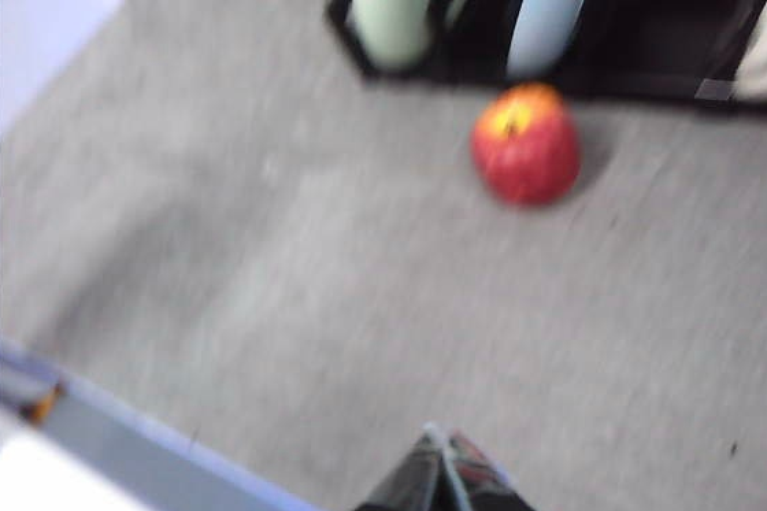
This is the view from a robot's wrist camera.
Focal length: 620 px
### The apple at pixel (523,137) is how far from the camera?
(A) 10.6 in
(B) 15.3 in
(B) 15.3 in

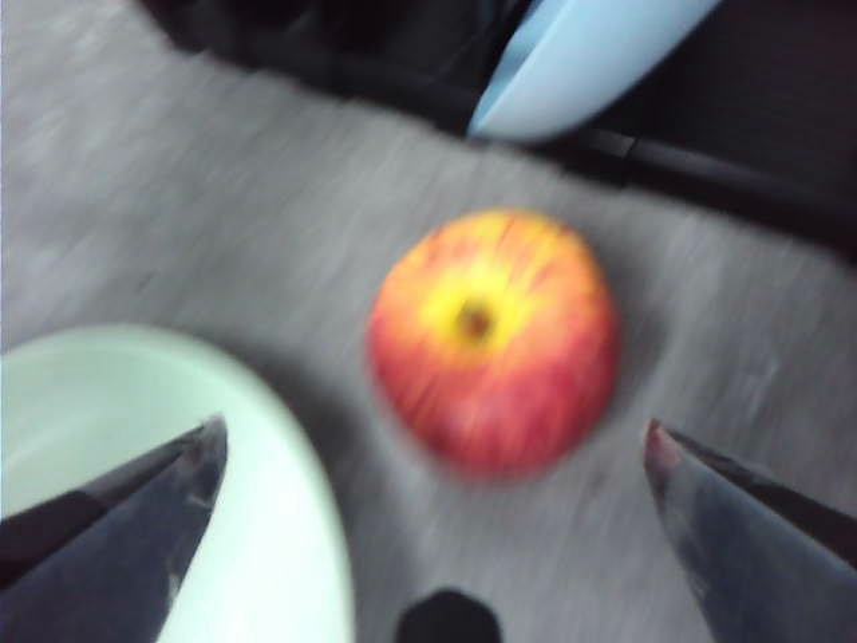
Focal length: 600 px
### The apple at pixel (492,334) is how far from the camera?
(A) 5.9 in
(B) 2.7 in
(A) 5.9 in

